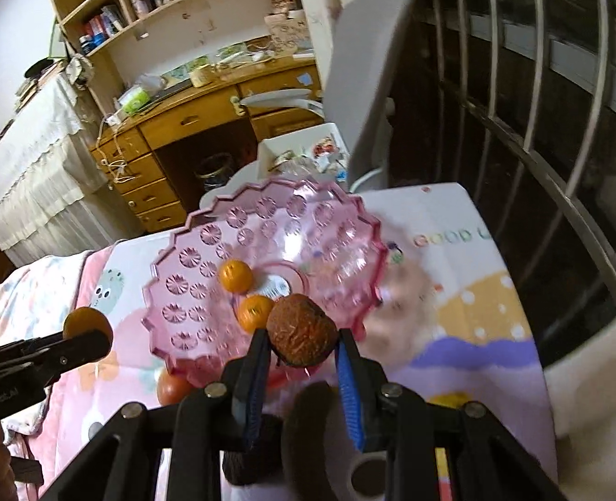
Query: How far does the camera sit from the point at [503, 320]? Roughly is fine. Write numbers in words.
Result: two hundred forty-five millimetres
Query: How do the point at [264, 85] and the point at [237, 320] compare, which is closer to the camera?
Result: the point at [237, 320]
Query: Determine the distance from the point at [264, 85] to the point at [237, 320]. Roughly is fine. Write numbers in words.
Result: nine hundred thirty-three millimetres
